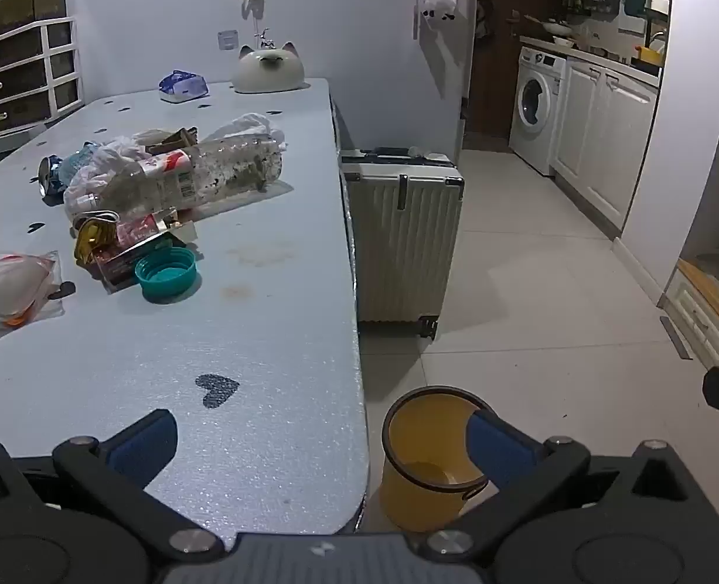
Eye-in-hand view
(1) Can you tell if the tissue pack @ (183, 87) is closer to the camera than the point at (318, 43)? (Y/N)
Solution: Y
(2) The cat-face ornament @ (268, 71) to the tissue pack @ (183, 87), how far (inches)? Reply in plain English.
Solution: The Euclidean distance from the cat-face ornament @ (268, 71) to the tissue pack @ (183, 87) measures 8.1 inches.
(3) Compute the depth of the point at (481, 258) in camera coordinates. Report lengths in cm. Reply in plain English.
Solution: The point at (481, 258) appears at a camera distance of 183.8 centimeters.
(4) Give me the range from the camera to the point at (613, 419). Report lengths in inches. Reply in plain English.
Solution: Looking through the camera, the point at (613, 419) is about 45.2 inches away.
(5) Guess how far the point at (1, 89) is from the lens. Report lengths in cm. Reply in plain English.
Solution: From the lens, the point at (1, 89) is about 79.4 centimeters away.
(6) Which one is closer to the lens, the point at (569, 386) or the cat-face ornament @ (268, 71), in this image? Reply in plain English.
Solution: Out of the point at (569, 386) and the cat-face ornament @ (268, 71), closest to the camera is the cat-face ornament @ (268, 71).
